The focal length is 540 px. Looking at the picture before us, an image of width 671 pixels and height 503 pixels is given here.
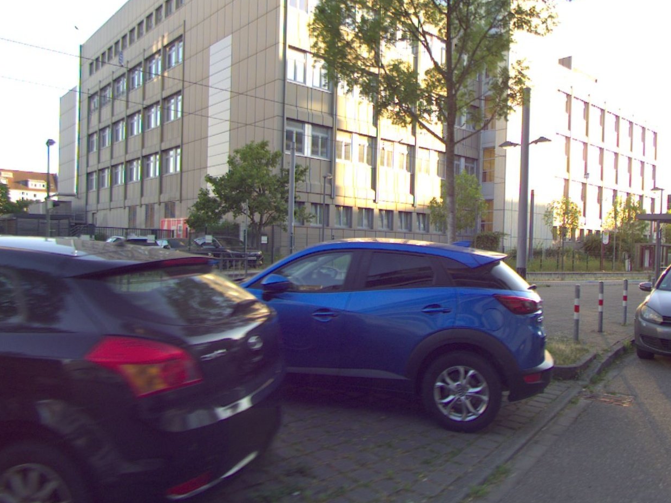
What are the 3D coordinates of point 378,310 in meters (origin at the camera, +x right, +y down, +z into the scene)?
(0.37, 0.49, 4.57)

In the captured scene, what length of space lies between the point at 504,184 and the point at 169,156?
30.2 meters

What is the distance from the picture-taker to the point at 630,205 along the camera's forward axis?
53.1 meters

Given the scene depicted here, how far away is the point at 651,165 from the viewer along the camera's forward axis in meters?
76.3

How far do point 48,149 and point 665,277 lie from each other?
59.7 feet

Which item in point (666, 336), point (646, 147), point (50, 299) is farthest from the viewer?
point (646, 147)

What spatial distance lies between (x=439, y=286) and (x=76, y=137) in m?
74.8

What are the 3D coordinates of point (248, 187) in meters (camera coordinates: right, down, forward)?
(-4.91, -3.42, 30.20)

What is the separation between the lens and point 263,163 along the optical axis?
32.3 meters

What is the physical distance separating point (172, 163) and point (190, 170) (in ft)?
14.3

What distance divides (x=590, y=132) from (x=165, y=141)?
4802cm

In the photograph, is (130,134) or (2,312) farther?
(130,134)

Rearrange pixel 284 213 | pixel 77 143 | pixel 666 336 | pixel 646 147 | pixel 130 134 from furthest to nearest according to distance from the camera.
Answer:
pixel 646 147
pixel 77 143
pixel 130 134
pixel 284 213
pixel 666 336

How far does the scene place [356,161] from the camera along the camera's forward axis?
39.7 metres

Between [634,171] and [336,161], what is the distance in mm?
52442

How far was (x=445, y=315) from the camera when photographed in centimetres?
443

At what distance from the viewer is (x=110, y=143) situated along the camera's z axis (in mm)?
60167

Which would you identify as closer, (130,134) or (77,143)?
(130,134)

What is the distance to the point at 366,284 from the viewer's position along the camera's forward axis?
4.71m

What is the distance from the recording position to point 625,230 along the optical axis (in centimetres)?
5424

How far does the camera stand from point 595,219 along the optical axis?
64.5m

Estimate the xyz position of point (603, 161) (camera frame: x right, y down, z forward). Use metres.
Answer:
(33.01, -10.72, 66.23)

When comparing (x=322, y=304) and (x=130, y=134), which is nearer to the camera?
(x=322, y=304)
